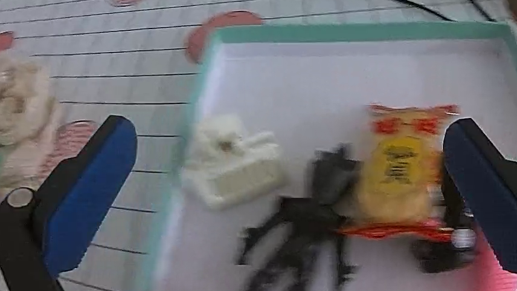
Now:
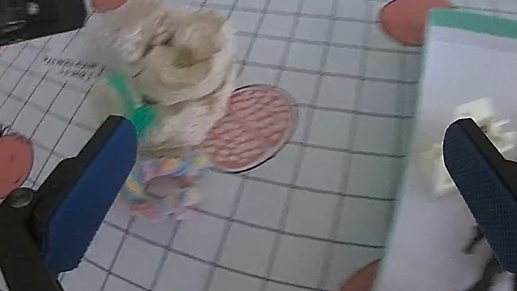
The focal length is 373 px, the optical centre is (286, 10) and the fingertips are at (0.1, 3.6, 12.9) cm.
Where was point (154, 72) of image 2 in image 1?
out of view
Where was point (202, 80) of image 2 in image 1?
[20, 122]
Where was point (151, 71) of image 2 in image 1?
out of view
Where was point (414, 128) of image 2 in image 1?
[186, 146]
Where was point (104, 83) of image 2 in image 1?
out of view
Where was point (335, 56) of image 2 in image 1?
[141, 86]
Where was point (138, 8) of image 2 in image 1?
out of view
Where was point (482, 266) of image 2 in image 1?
[251, 277]
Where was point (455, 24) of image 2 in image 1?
[244, 39]
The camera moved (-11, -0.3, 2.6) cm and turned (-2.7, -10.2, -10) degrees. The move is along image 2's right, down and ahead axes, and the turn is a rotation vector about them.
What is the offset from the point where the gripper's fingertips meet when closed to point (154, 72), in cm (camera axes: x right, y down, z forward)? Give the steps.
Same point in image 1: out of view, so can't triangulate
Estimated depth ≈ 22.9 cm
Right of the camera ≈ -8.5 cm
Down from the camera ≈ 4.0 cm
Offset = (right, down, depth) - fingertips = (-8.5, 4.0, 22.9) - (0.1, 3.6, 12.9) = (-8.6, 0.4, 10.0) cm
Between the fingers? no
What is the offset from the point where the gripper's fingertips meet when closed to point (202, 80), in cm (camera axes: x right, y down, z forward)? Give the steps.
Same point in image 1: (20, 122)
Lens distortion: too large to triangulate
Estimated depth ≈ 21.7 cm
Right of the camera ≈ -5.0 cm
Down from the camera ≈ 4.2 cm
Offset = (right, down, depth) - fingertips = (-5.0, 4.2, 21.7) - (0.1, 3.6, 12.9) = (-5.1, 0.6, 8.8) cm
Between the fingers? no
